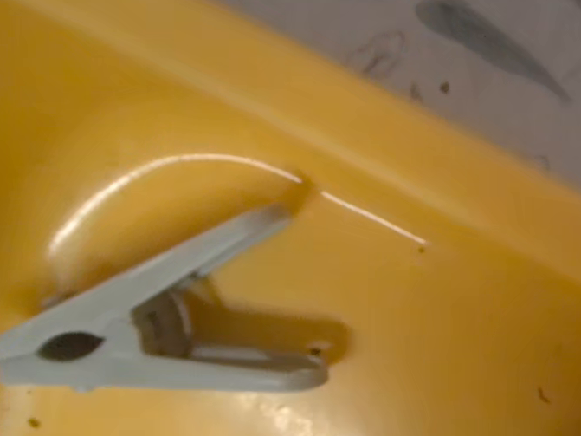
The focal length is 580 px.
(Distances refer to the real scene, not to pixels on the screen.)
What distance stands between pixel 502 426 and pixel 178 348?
0.202 ft

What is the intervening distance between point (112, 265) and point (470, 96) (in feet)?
0.236

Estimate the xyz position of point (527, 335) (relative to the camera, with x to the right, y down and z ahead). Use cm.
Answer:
(4.3, 2.0, 10.2)

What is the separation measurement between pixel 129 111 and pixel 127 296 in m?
0.029

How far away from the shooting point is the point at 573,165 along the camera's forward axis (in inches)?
3.92

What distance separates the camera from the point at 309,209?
113 mm

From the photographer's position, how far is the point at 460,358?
107 millimetres

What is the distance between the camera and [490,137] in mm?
104

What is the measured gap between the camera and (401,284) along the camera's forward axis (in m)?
0.109

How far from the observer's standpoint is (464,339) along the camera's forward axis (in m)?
0.106

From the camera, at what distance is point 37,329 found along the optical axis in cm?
12.0

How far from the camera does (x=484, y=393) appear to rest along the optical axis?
0.346 ft

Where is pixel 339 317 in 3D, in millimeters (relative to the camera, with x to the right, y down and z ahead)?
(9, 18, 114)

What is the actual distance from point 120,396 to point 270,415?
1.16 inches

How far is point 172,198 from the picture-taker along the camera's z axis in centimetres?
12.1

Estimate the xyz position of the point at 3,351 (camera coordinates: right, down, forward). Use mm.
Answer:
(-47, 23, 122)

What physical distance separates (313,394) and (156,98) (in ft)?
0.182

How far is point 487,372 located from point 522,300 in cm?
1.5
